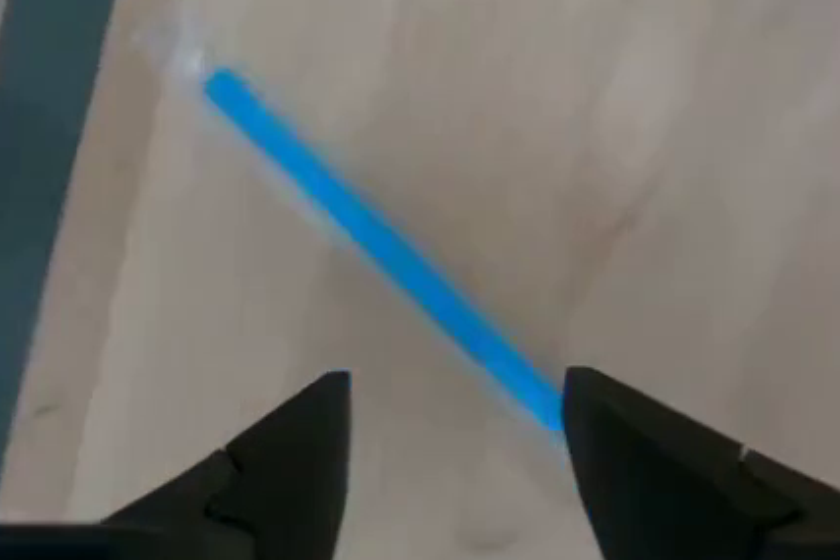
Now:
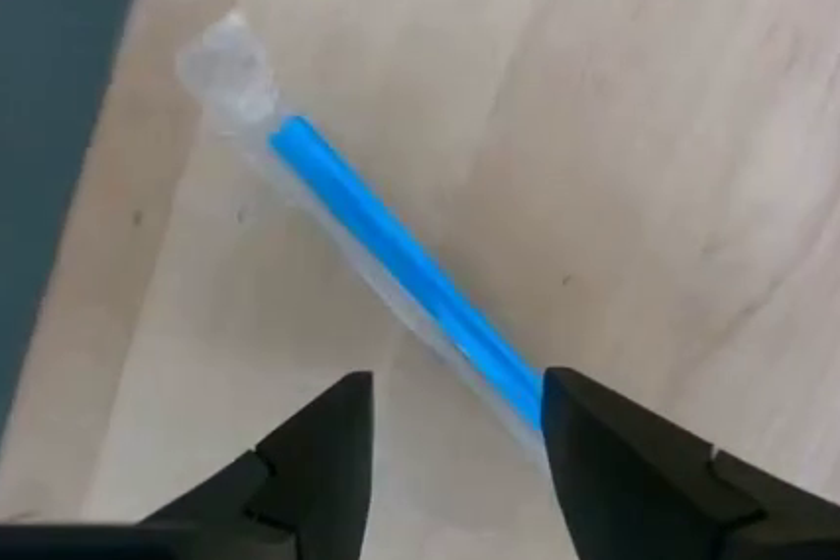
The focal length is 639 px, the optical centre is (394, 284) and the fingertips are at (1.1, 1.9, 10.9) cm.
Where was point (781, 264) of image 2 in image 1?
[651, 176]
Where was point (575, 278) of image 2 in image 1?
[466, 197]
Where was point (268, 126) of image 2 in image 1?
[201, 77]
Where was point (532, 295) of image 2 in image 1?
[431, 210]
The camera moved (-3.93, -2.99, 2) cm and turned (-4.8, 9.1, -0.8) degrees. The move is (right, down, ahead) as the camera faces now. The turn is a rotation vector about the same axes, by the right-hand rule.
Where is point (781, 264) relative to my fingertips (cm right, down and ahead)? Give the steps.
Same point in image 1: (651, 176)
Lens distortion: small
Corrected for the turn = (651, 176) rotated by (4.8, -9.1, 0.8) degrees = (544, 130)
Parallax in x = 544 - 781 = -237 px
Pixels from centre = 544 - 394 = 150 px
Depth = (focal length × move right - pixels from centre × move ahead) / parallax = (639 × (-3.93) - 150 × 2) / (-237) = (-2511.27 - 300) / (-237) = -2811.27 / (-237) = 11.9 cm
Right of the camera = (x - centre x) × depth / focal length = (781 - 394) × 11.9 / 639 = 7.2 cm
Down from the camera = (y - centre y) × depth / focal length = (264 - 284) × 11.9 / 639 = -0.4 cm
Offset = (right, down, depth) - fingertips = (7.2, -0.4, 11.9) - (1.1, 1.9, 10.9) = (6.1, -2.3, 1.0) cm
Is that point where the fingertips would close? no
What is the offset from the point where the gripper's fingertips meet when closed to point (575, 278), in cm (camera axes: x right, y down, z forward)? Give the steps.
Same point in image 1: (466, 197)
Lens distortion: small
Corrected for the turn = (466, 197) rotated by (4.8, -9.1, 0.8) degrees = (366, 143)
Parallax in x = 366 - 575 = -209 px
Pixels from centre = 366 - 394 = -28 px
Depth = (focal length × move right - pixels from centre × move ahead) / parallax = (639 × (-3.93) - (-28) × 2) / (-209) = (-2511.27 - (-56)) / (-209) = -2455.27 / (-209) = 11.7 cm
Right of the camera = (x - centre x) × depth / focal length = (575 - 394) × 11.7 / 639 = 3.3 cm
Down from the camera = (y - centre y) × depth / focal length = (278 - 284) × 11.7 / 639 = -0.1 cm
Offset = (right, down, depth) - fingertips = (3.3, -0.1, 11.7) - (1.1, 1.9, 10.9) = (2.2, -2.0, 0.8) cm
Is that point where the fingertips would close? maybe
